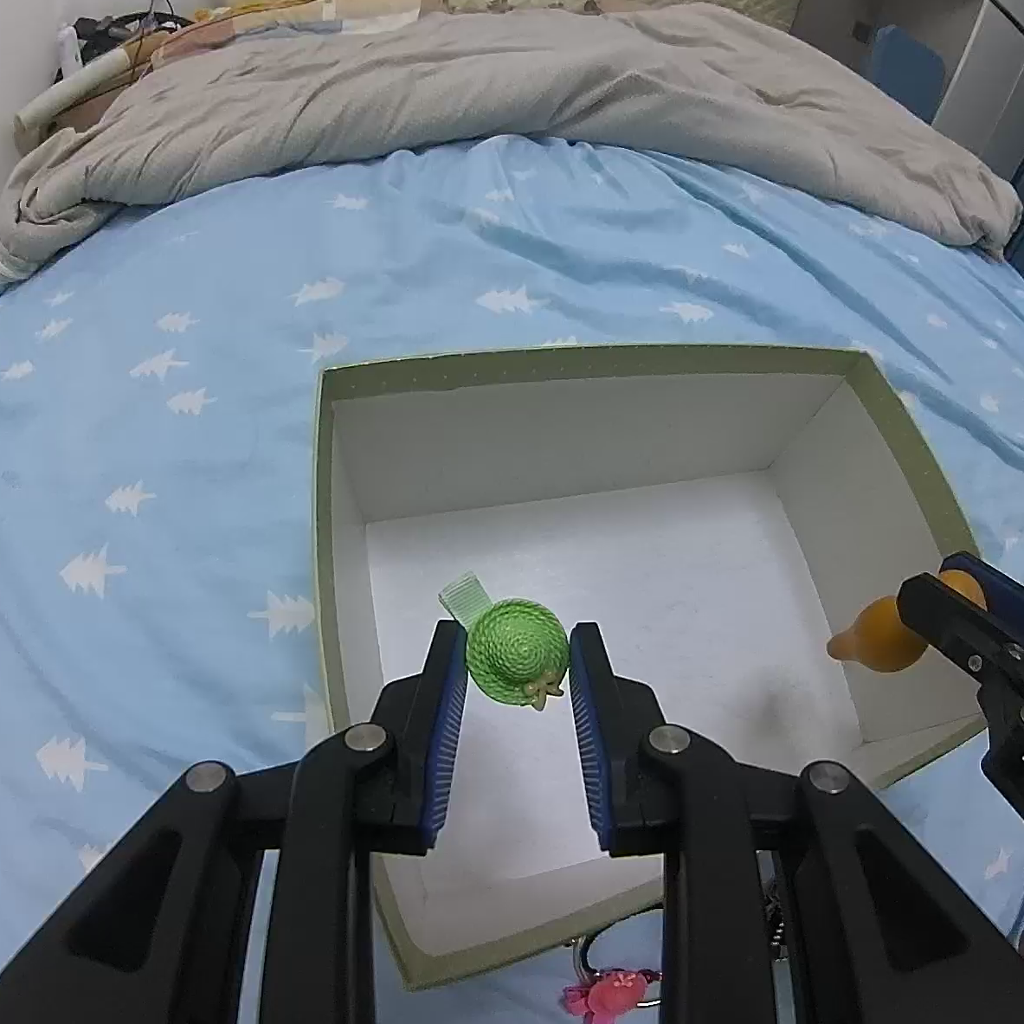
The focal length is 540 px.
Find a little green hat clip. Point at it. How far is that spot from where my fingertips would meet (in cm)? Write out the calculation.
Where the fingertips would meet: at (514, 637), depth ~ 13.1 cm
Little green hat clip: at (518, 651), depth ~ 11.5 cm
Forward = object depth - fingertip depth = 11.5 - 13.1 = -1.6 cm
Right of the fingertips ~ 0.1 cm
Down from the fingertips ~ -0.1 cm
Total distance = sqrt(forward**2 + right**2 + down**2) = sqrt((-1.6)**2 + 0.1**2 + (-0.1)**2) = 1.6 cm
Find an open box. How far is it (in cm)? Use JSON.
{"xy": [908, 438], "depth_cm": 19.3}
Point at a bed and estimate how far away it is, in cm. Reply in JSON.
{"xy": [121, 402], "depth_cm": 27.8}
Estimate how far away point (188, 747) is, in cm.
19.0
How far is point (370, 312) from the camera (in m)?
0.327
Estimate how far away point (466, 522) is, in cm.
26.0
